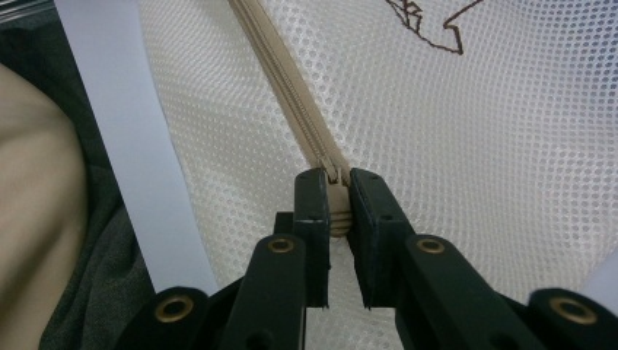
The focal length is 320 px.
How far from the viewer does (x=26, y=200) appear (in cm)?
19.5

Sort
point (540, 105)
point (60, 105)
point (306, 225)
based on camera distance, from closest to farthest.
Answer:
point (306, 225), point (540, 105), point (60, 105)

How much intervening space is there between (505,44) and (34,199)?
0.297m

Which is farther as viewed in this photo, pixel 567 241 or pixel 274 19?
pixel 567 241

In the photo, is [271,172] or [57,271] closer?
[271,172]

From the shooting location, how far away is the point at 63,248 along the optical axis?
0.204m

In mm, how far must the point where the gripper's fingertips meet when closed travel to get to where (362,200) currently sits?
30

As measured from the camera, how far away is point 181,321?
0.173 ft

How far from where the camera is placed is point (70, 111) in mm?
259

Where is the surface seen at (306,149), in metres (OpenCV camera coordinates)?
(-0.001, -0.008, 0.103)

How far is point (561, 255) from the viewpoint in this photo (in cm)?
14.4

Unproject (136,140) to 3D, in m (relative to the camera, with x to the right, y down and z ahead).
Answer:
(-0.093, -0.018, 0.170)

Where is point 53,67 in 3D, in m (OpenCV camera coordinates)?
(-0.216, -0.091, 0.266)

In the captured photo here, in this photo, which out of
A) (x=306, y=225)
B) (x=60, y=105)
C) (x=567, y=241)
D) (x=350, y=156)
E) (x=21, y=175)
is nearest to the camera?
(x=306, y=225)

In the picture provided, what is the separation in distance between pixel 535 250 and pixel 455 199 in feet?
0.182

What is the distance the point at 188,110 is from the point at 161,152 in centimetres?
3.9

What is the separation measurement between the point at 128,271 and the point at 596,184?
0.824 feet

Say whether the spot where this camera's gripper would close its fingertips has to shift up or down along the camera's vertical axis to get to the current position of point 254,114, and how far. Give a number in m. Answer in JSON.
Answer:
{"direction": "up", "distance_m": 0.029}

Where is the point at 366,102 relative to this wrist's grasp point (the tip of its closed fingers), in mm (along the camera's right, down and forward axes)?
(14, -35, 11)

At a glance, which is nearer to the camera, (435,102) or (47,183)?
(435,102)

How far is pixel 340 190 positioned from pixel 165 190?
104 mm

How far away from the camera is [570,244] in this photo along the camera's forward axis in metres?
0.146

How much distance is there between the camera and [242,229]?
0.119 metres

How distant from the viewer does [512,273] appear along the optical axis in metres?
0.130

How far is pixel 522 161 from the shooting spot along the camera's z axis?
6.26 inches

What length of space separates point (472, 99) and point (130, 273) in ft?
0.697

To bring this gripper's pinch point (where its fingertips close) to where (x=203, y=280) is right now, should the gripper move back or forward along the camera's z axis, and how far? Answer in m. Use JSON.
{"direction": "forward", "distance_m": 0.033}
